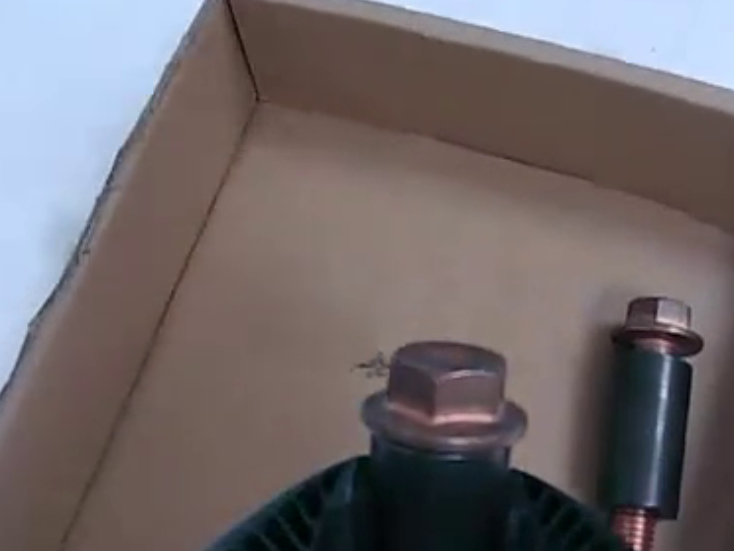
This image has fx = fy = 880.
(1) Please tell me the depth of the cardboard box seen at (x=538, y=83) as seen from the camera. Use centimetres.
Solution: 20.1 centimetres.
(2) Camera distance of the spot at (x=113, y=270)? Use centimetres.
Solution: 20.4 centimetres.
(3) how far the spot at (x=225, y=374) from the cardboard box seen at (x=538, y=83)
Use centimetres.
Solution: 10.1 centimetres.
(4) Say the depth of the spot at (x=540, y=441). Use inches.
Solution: 8.0 inches.
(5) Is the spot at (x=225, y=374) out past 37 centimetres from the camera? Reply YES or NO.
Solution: NO.
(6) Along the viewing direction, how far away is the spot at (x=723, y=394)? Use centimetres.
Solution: 20.1 centimetres.
